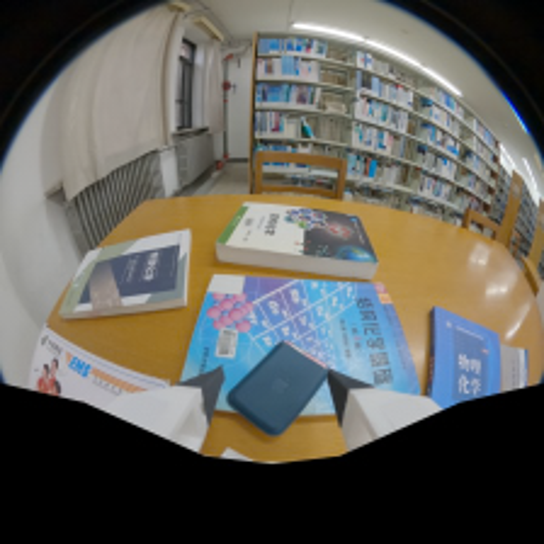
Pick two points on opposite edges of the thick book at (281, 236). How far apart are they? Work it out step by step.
Physical size ≈ 26.1 cm
Edge pixels: (223, 229), (373, 248)
Size in the image = sqrt((373 - 223)^2 + (248 - 229)^2) = 151 px
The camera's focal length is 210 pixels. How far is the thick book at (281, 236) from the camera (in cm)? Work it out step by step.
Depth = focal length * physical size / size in the image = 210 * 26.1 / 151 = 36.3 cm
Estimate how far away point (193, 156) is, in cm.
258.4
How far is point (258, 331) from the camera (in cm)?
23.3
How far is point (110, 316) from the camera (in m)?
0.24
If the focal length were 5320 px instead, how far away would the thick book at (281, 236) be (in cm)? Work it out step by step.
Depth = focal length * physical size / size in the image = 5320 * 26.1 / 151 = 919.5 cm
